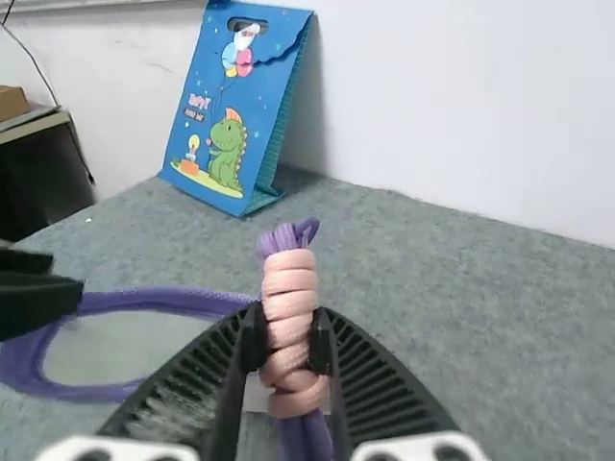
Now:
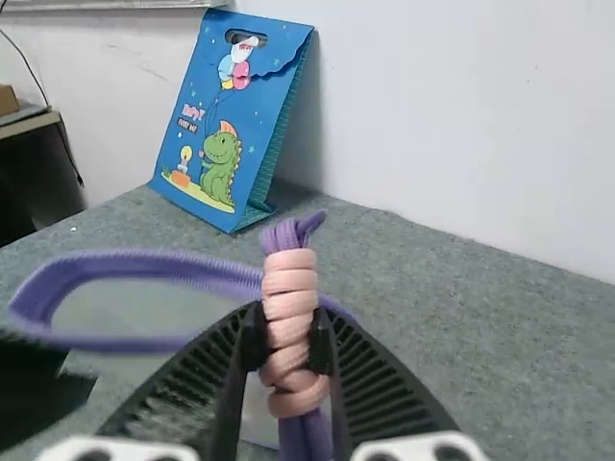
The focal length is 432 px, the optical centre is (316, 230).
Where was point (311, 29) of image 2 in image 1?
[311, 13]
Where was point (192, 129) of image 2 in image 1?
[199, 118]
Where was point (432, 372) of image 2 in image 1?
[438, 335]
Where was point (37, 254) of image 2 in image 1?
[55, 244]
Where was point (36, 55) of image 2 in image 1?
[44, 56]
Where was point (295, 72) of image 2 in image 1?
[296, 56]
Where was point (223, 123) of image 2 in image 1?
[228, 110]
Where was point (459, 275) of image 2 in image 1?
[463, 246]
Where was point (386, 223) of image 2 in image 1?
[391, 201]
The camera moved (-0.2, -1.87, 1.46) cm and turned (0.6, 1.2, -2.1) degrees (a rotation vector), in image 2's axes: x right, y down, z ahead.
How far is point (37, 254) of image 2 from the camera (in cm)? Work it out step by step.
In image 1: (55, 244)
Lens distortion: small
With the camera's turn undone = (55, 244) rotated by (-0.6, -1.2, 2.1) degrees = (42, 239)
Parallax in y = 239 − 254 = -15 px
Pixels from centre = 239 − 230 = 9 px
Depth = (focal length × move down − pixels from centre × move ahead) / parallax = (432 × (-1.87) − 9 × 1.46) / (-15) = (-807.84 − 13.14) / (-15) = -820.98 / (-15) = 54.7 cm
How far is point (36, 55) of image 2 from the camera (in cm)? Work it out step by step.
In image 1: (44, 56)
Lens distortion: small
With the camera's turn undone = (44, 56) rotated by (-0.6, -1.2, 2.1) degrees = (39, 49)
Parallax in y = 49 − 55 = -6 px, too small to triangulate
Estimated depth ≈ 103.1 cm
